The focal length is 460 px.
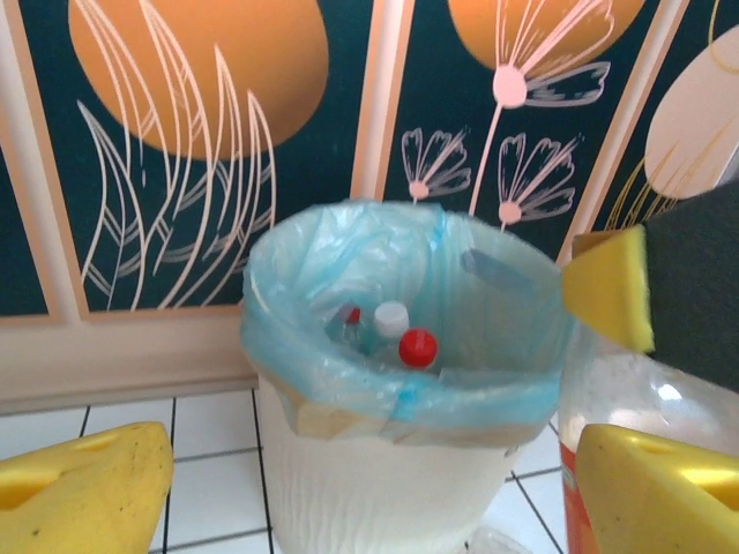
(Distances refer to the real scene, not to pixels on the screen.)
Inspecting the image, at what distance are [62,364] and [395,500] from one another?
477 millimetres

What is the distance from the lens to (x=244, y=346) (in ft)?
1.001

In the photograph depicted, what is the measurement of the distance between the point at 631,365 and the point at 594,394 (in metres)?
0.015

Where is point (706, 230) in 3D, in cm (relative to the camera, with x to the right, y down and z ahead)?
(7.8, -1.1, 10.3)

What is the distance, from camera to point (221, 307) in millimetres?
593

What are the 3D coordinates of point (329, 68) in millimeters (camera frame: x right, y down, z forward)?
(-39, -220, 474)

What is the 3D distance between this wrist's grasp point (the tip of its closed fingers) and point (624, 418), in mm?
88

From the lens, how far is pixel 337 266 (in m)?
0.455

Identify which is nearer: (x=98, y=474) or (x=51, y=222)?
(x=98, y=474)

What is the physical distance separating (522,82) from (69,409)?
68.0 centimetres

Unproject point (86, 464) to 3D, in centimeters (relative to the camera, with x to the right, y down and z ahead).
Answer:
(-4.5, 3.0, 7.2)

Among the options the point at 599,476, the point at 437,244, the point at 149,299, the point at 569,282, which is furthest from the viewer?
the point at 149,299

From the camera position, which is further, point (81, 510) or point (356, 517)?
point (356, 517)

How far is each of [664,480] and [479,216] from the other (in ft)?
1.923

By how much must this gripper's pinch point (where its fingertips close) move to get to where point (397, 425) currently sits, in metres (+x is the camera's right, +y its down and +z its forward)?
(0.015, 0.047, 0.159)

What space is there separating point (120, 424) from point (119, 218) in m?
0.250

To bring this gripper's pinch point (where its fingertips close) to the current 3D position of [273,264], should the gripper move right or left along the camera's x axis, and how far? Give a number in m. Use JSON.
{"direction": "left", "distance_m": 0.071}

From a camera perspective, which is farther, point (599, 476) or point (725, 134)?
point (725, 134)

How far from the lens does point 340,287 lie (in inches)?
18.41

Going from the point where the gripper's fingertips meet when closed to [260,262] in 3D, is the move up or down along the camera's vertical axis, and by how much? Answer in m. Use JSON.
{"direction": "up", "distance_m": 0.047}

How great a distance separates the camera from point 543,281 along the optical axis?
41.8cm

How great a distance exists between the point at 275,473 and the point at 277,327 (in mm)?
182

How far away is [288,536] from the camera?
1.408ft

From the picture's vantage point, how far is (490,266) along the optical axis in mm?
464

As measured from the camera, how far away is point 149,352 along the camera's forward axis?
1.965 ft

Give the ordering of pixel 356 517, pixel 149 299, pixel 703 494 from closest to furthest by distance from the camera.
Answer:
1. pixel 703 494
2. pixel 356 517
3. pixel 149 299

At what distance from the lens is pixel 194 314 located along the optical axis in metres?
0.588
